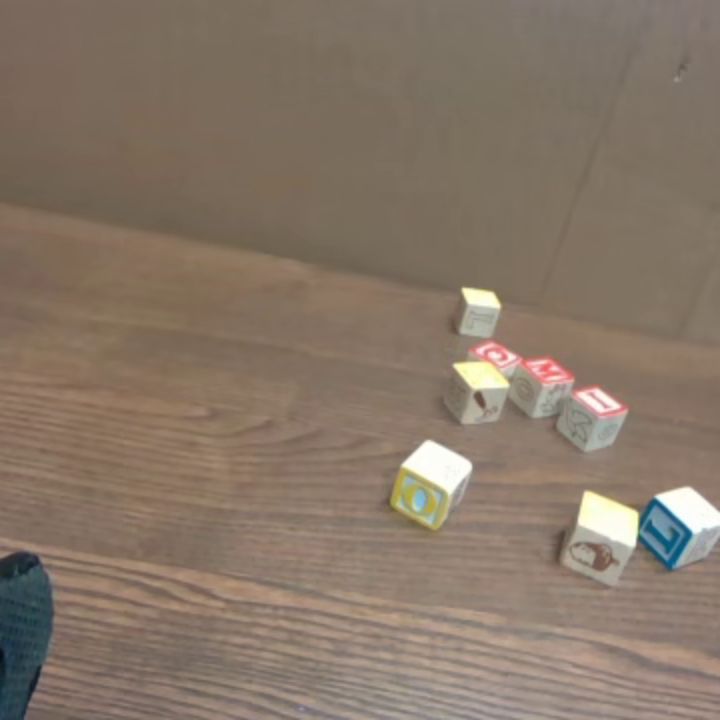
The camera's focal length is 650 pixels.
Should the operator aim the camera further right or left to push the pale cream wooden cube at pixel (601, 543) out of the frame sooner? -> left
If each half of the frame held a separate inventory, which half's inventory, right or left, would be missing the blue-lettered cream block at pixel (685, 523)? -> left
